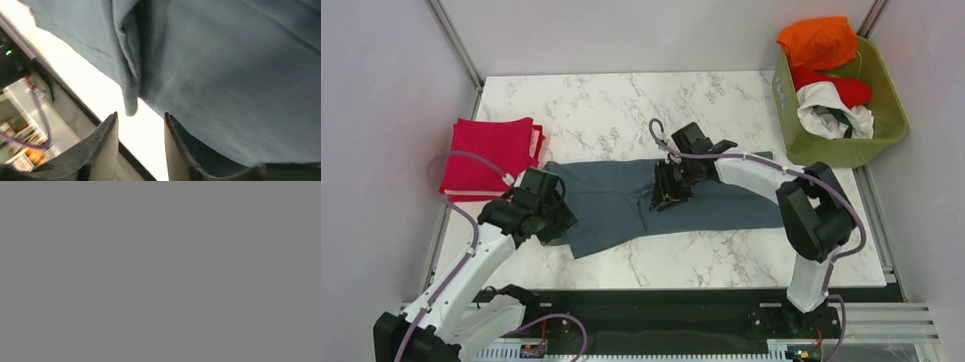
To center on the cloth located at [226, 28], the arm must translate right.
The gripper's remaining advance to be level with the cloth located at [226, 28] is 9 mm.
